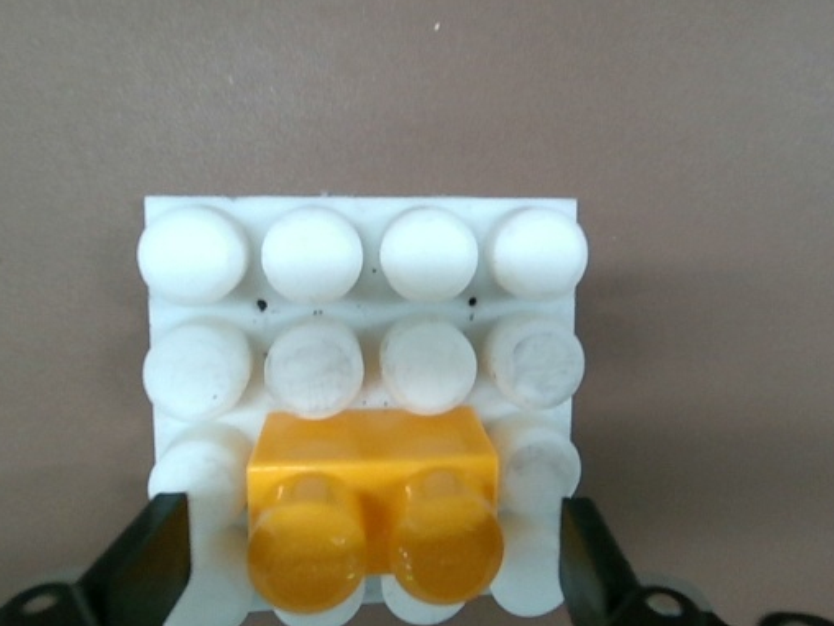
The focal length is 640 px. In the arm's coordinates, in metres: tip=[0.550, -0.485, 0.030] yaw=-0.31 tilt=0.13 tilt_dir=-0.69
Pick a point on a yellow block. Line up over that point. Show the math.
Yellow block: pixel (370, 483)
Going straight down, the gripper lands at: (377, 510)
Gap right in the picture ≈ -0.002 m
Gap up in the picture ≈ 0.010 m
Picture right, in the arm's axes = (cos(yaw), sin(yaw)) = (cos(-0.31), sin(-0.31)) = (0.952, -0.305)
Picture up, in the arm's axes = (-sin(yaw), cos(yaw)) = (0.305, 0.952)
Move = gap right × picture right + gap up × picture up = -0.002 × (0.952, -0.305) + 0.010 × (0.305, 0.952) = (0.001, 0.010) m
Goal = tip + move = (0.550, -0.485) + (0.001, 0.010) = (0.551, -0.475) m
Distance to move = √(0.001² + 0.010²) = 0.010 m
Lined up before moving (within 0.02 m)? 0.010 < 0.02, so yes
